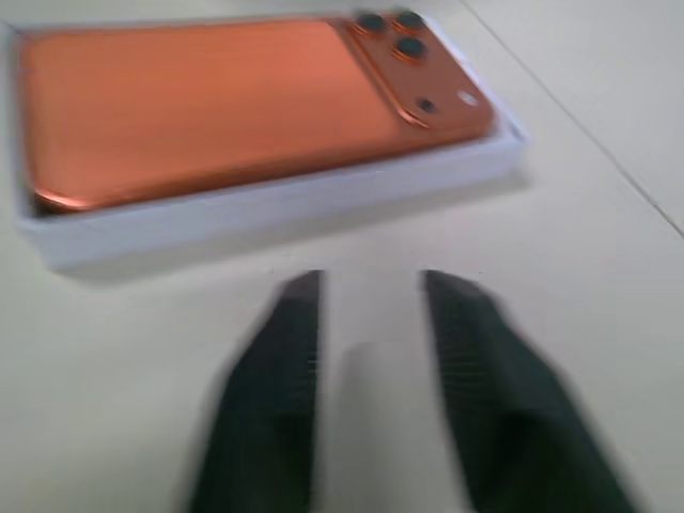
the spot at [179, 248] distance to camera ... 14.0 centimeters
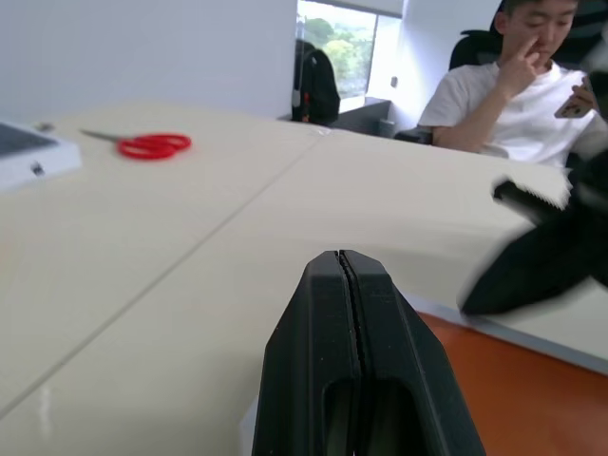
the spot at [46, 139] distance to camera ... 41.3 centimeters
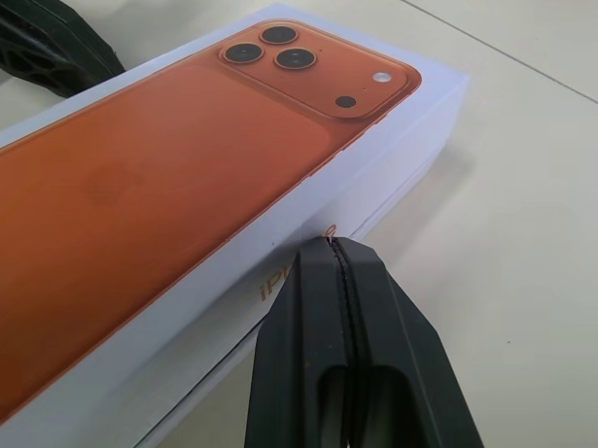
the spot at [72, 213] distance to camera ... 9.1 centimeters
